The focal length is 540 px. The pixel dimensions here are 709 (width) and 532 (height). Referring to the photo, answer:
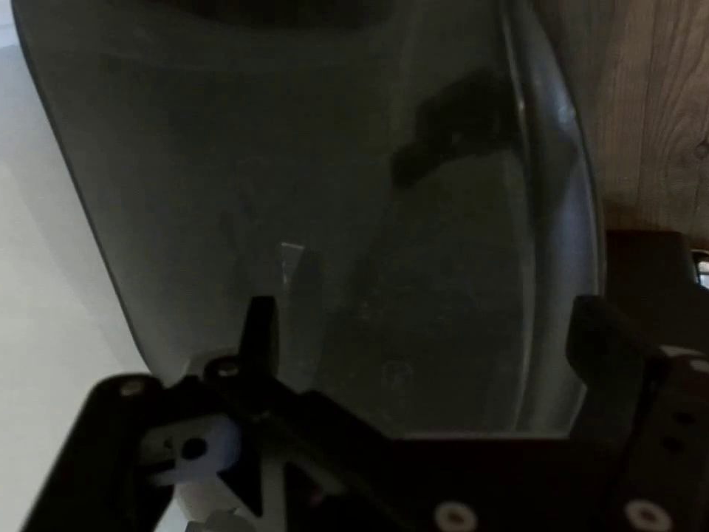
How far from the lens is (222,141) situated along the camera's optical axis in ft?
0.714

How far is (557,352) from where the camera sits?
21.0 cm

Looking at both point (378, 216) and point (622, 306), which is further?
point (622, 306)

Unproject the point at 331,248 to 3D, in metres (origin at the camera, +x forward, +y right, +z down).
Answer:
(0.215, -0.009, -0.007)

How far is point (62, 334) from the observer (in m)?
0.427

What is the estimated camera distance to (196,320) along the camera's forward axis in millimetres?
306

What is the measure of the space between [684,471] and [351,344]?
16.7 centimetres

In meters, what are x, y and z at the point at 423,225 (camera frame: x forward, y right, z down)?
(0.191, 0.024, -0.014)

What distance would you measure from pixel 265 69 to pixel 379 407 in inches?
6.20

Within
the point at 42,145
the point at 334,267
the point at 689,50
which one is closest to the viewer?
the point at 334,267

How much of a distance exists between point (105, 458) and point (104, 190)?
24.7 centimetres

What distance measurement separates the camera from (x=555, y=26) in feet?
0.495

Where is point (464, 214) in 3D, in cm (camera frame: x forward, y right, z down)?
(18.4, 3.6, -1.7)

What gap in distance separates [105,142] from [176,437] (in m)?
0.211

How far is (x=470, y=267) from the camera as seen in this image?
0.194 m

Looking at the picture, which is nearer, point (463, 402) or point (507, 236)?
point (507, 236)

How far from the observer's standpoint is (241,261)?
0.248 meters

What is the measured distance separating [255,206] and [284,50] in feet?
0.216

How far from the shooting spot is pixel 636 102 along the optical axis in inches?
25.12

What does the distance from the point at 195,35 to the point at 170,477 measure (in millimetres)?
161

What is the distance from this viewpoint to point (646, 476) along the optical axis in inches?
3.10

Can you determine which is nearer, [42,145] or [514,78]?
[514,78]

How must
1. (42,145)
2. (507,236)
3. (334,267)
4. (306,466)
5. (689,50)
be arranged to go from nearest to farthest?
(306,466)
(507,236)
(334,267)
(42,145)
(689,50)
